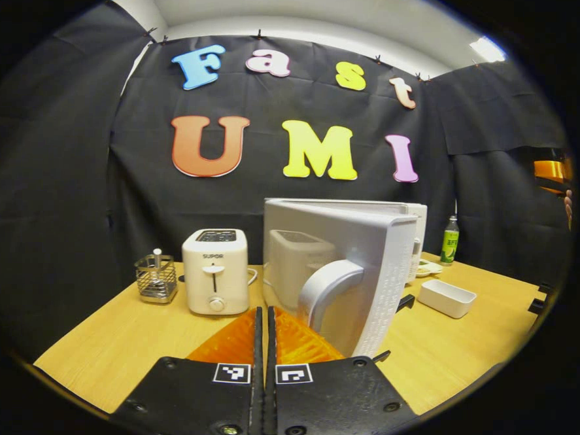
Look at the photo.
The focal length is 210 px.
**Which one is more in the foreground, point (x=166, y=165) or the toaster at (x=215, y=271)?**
toaster at (x=215, y=271)

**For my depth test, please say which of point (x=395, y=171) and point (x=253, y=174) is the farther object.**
point (x=395, y=171)

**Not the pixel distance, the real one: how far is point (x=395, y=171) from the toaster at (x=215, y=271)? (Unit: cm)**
91.5

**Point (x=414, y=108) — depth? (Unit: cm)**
92.3

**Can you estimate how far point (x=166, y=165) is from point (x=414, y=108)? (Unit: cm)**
133.7

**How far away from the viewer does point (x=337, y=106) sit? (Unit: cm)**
83.6

